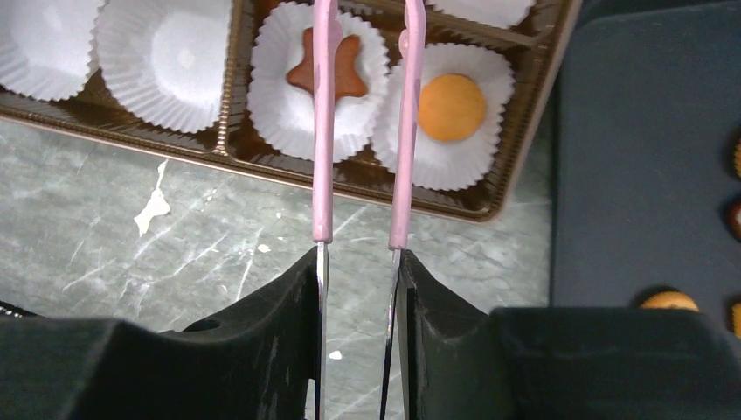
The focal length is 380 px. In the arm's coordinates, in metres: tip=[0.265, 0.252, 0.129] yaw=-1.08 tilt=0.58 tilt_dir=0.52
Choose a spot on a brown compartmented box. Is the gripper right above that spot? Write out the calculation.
Brown compartmented box: at (227, 148)
Where the gripper would land: (373, 185)
Offset right in the picture ≈ -0.078 m
Offset up in the picture ≈ 0.033 m
Picture right, in the arm's axes = (cos(yaw), sin(yaw)) = (cos(-1.08), sin(-1.08)) = (0.471, -0.882)
Picture up, in the arm's axes = (-sin(yaw), cos(yaw)) = (0.882, 0.471)
Move = offset right × picture right + offset up × picture up = -0.078 × (0.471, -0.882) + 0.033 × (0.882, 0.471) = (-0.008, 0.084) m
Goal = tip + move = (0.265, 0.252) + (-0.008, 0.084) = (0.257, 0.336) m
Length of the move = √((-0.008)² + 0.084²) = 0.084 m
Lined up (within 0.02 m)? 0.084 ≥ 0.02, so no
